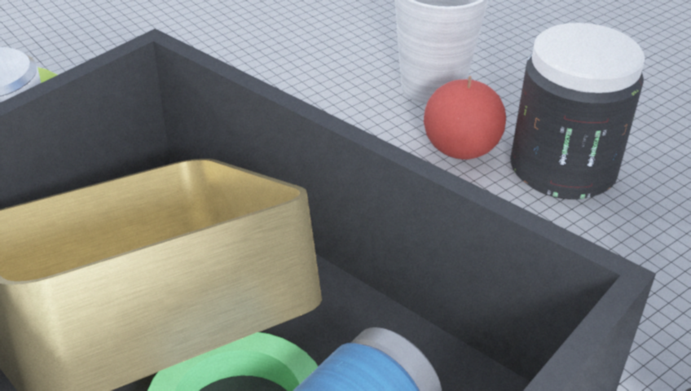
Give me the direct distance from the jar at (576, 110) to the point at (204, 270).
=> 31.5 cm
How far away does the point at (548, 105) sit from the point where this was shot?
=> 65.4 cm
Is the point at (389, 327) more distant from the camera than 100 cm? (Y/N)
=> N
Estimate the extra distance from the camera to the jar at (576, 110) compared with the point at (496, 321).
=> 9.3 cm
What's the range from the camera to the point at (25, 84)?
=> 60.3 cm
